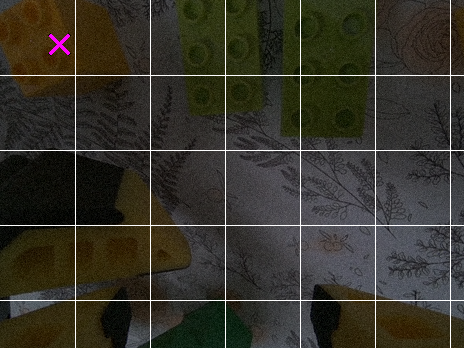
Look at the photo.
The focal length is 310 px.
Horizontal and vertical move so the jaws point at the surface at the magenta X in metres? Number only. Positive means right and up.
-0.060, 0.071
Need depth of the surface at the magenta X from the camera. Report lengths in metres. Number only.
0.114
